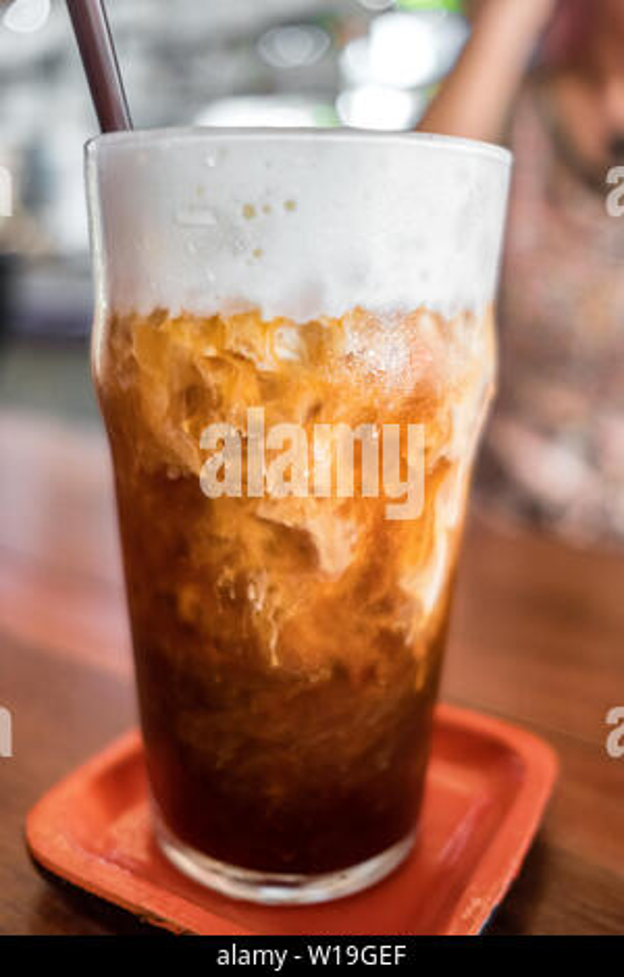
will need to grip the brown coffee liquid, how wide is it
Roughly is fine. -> I'd put it at 7 cm.
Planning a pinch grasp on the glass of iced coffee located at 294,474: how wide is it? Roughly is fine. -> Probably around 7 cm.
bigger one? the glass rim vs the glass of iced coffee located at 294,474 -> The bigger one is the glass of iced coffee.
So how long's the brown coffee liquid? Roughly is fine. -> around 12 cm
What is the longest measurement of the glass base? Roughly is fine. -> About 5 cm.
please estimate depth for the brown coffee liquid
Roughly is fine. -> Close to 27 cm.
